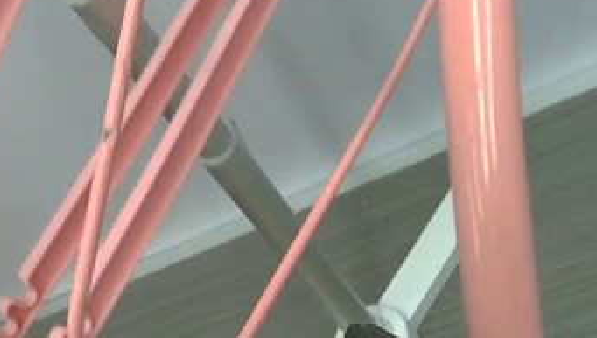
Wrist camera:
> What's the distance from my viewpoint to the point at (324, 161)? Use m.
0.696 meters
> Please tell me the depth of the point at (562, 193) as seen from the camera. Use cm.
60.2 centimeters
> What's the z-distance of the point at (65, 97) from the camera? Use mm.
600 millimeters
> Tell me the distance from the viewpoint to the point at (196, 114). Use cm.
28.9 centimeters
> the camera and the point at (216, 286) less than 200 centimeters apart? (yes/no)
Yes
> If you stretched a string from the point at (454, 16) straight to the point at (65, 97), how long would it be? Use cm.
52.5 centimeters
